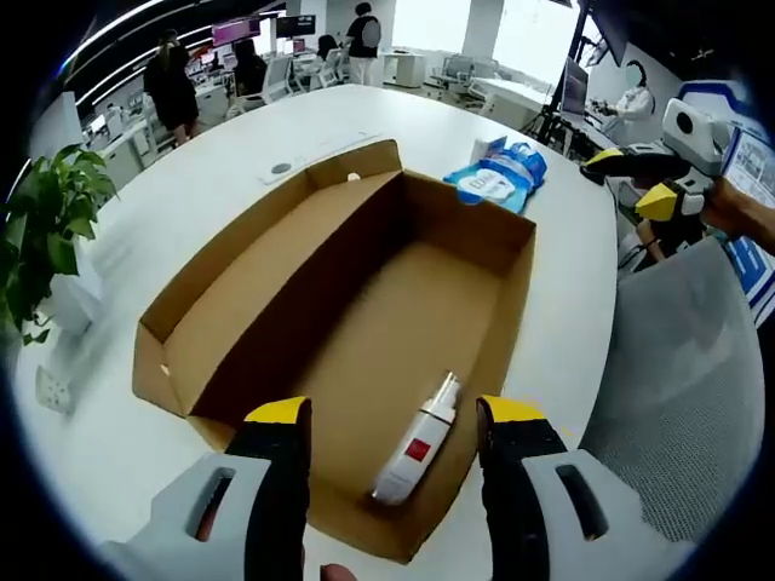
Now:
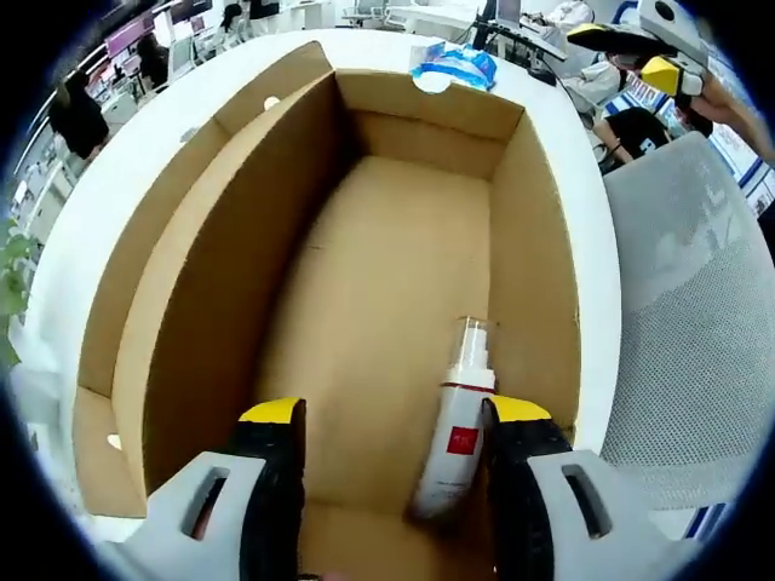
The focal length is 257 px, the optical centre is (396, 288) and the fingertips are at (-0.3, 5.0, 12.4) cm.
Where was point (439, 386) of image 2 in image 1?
[416, 415]
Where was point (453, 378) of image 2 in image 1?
[426, 407]
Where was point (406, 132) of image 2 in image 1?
[449, 227]
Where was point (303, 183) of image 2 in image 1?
[365, 252]
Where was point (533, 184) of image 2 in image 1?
[518, 290]
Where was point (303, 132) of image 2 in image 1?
[372, 216]
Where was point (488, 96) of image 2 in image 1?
[510, 212]
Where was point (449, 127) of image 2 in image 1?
[479, 231]
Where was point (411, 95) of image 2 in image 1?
[453, 202]
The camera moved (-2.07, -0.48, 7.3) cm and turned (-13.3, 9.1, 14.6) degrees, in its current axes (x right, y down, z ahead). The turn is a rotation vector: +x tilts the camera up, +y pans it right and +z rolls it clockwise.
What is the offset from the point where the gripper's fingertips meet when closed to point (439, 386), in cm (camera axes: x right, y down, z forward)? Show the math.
In image 1: (416, 415)
Lens distortion: too large to triangulate
Estimated depth ≈ 15.1 cm
Right of the camera ≈ 2.7 cm
Down from the camera ≈ 6.1 cm
From the fingertips = (right, down, depth) − fingertips = (2.7, 6.1, 15.1) − (-0.3, 5.0, 12.4) = (3.0, 1.1, 2.7) cm
Between the fingers? no
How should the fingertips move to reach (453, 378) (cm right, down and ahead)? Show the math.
In image 1: (426, 407)
Lens distortion: small
Corrected for the turn = (426, 407) rotated by (13.3, -9.1, -14.6) degrees = (404, 335)
Disparity in x = 404 − 453 = -49 px
Pixels from centre = 404 − 396 = 8 px
Depth = (focal length × move right − pixels from centre × move ahead) / disparity = (257 × (-2.07) − 8 × 7.3) / (-49) = (-531.99 − 58.4) / (-49) = -590.39 / (-49) = 12.0 cm
Right of the camera ≈ 2.8 cm
Down from the camera ≈ 4.5 cm
From the fingertips = (right, down, depth) − fingertips = (2.8, 4.5, 12.0) − (-0.3, 5.0, 12.4) = (3.1, -0.5, -0.4) cm
Between the fingers? maybe
